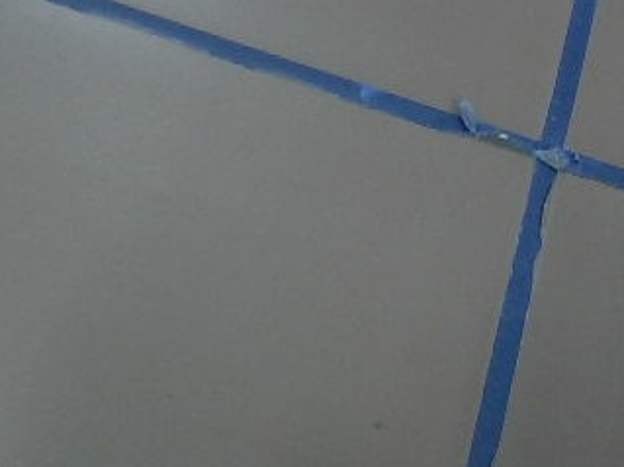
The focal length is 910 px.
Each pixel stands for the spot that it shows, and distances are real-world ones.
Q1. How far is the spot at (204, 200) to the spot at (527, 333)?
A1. 132 mm

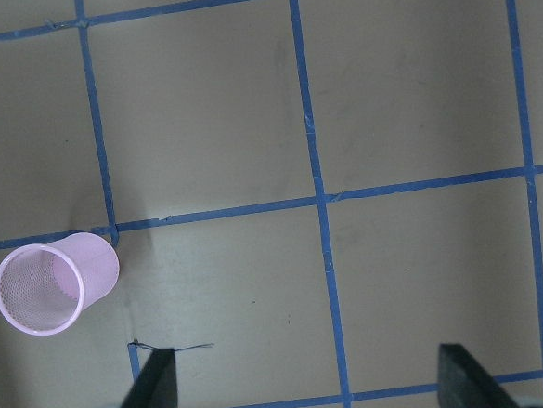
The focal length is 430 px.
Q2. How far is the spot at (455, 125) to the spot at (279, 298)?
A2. 283 mm

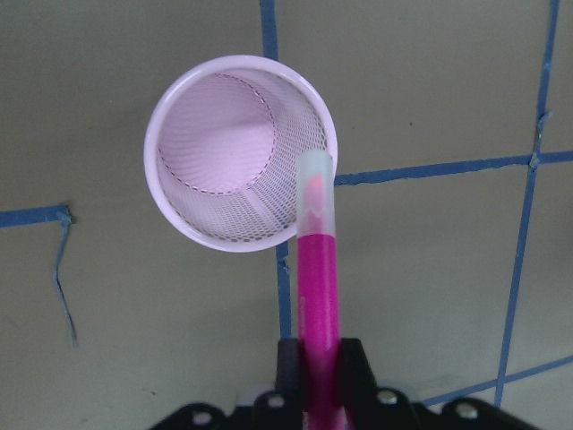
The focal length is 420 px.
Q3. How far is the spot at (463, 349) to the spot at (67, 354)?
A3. 357 mm

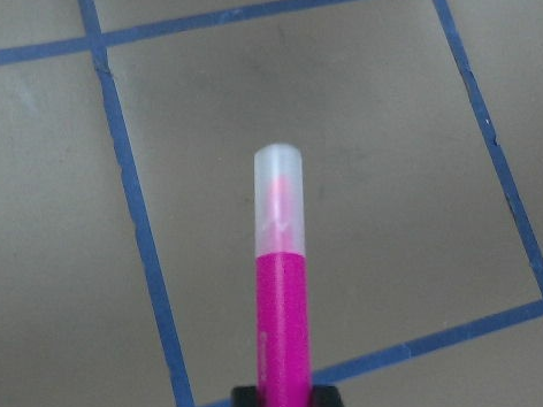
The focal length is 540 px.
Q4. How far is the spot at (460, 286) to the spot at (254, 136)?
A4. 162 mm

